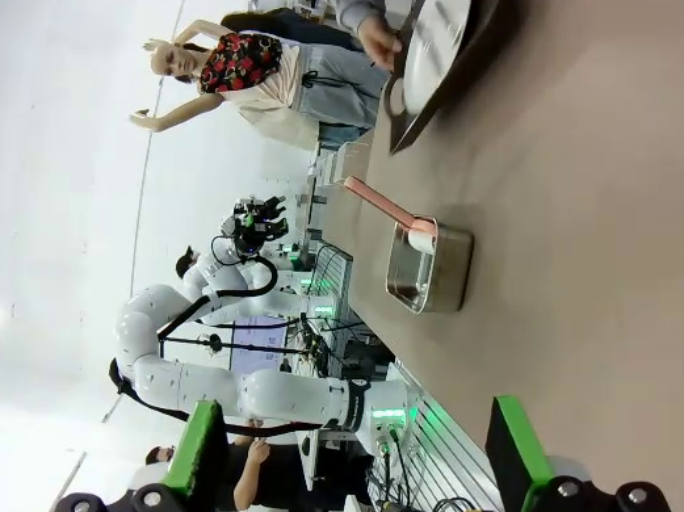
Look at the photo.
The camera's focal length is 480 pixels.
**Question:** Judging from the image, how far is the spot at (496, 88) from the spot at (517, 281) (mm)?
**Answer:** 270 mm.

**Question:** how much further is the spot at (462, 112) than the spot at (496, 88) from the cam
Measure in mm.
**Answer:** 98 mm.

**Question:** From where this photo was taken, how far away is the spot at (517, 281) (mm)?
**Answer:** 482 mm.

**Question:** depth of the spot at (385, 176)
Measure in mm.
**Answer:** 1059 mm.

